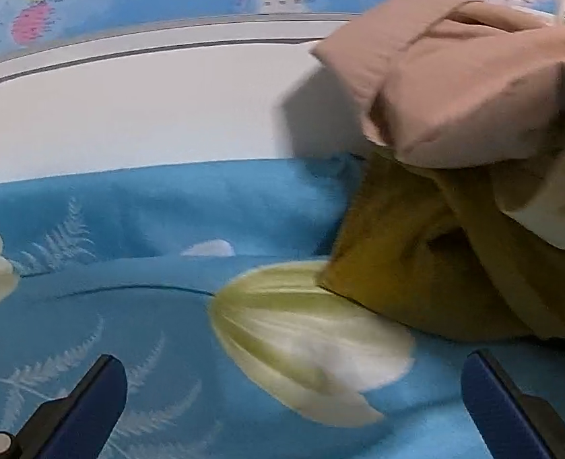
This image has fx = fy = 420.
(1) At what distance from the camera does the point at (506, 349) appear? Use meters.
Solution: 0.221 m
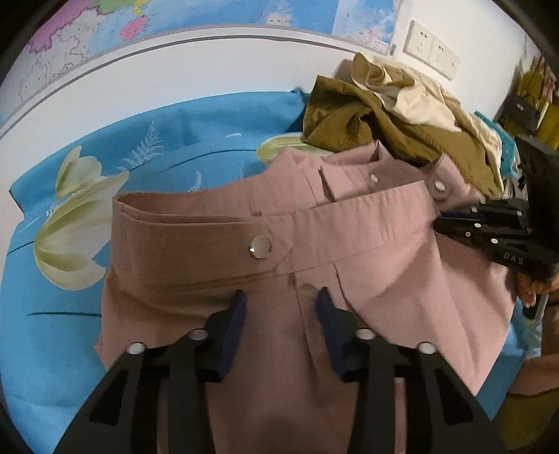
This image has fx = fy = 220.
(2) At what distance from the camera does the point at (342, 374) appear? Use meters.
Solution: 0.063 m
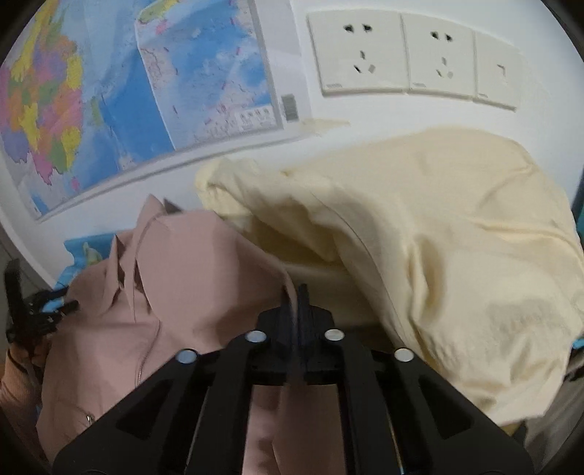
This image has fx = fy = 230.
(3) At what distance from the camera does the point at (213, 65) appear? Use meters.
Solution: 0.165 m
